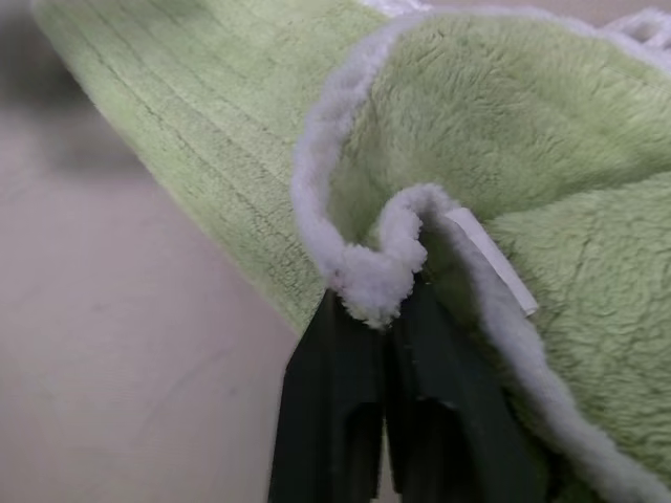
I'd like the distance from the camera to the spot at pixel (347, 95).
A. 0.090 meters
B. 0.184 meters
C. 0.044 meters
A.
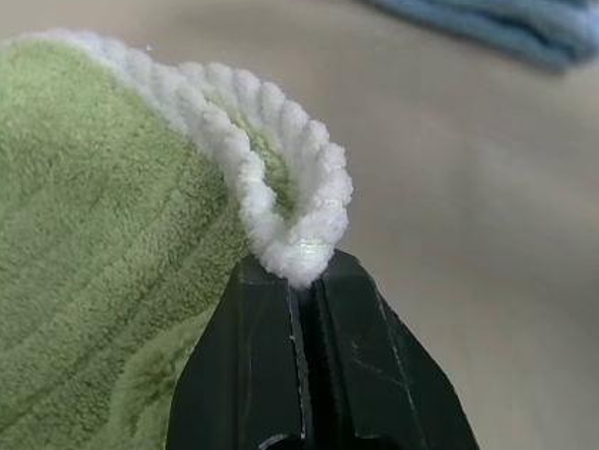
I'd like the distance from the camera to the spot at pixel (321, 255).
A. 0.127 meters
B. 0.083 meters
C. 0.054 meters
B.
